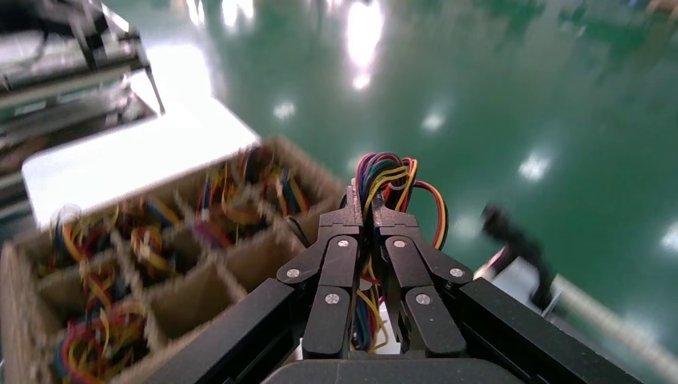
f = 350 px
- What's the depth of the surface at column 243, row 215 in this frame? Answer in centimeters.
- 48.5 cm
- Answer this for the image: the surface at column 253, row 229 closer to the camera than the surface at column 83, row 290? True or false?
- false
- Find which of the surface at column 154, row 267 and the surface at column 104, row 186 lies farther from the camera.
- the surface at column 104, row 186
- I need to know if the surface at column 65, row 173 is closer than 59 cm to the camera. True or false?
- false
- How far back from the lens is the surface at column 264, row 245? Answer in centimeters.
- 47.1 cm
